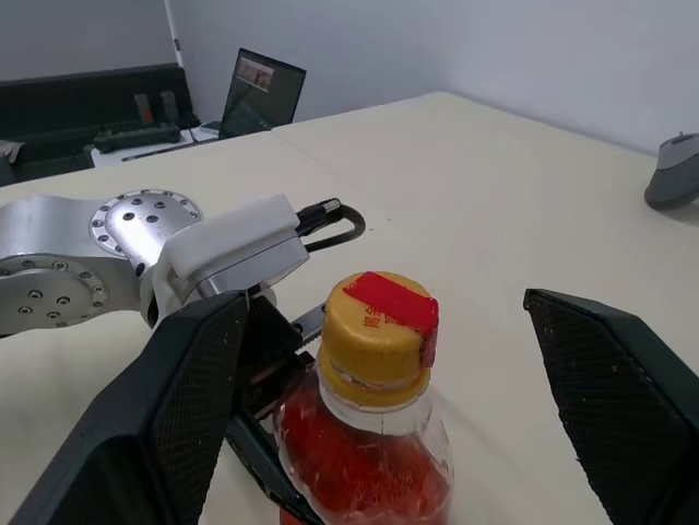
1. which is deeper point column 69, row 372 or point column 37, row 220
Point column 69, row 372.
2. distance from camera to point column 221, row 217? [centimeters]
Around 15.2 cm.
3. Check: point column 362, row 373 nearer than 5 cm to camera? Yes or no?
No.
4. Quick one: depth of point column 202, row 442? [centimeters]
Around 7.1 cm.
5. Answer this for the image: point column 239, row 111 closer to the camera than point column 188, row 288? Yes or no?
No.
